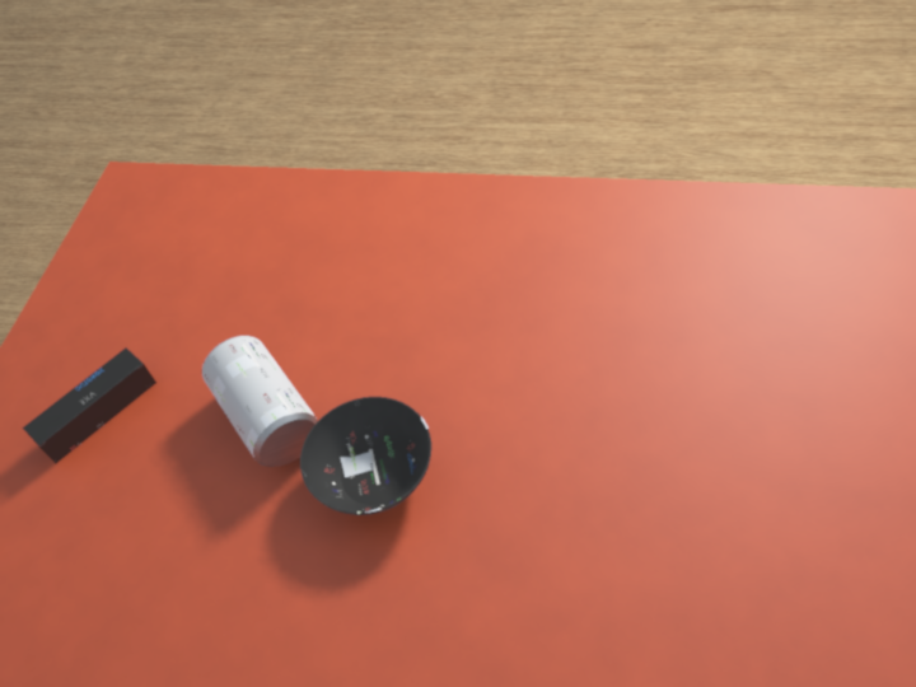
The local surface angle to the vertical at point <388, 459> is 90°.
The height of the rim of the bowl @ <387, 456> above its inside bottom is 0.040 meters.
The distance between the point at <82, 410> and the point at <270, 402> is 0.205 meters.
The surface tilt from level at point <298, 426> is 90°.
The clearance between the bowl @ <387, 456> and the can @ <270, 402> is 0.005 meters.
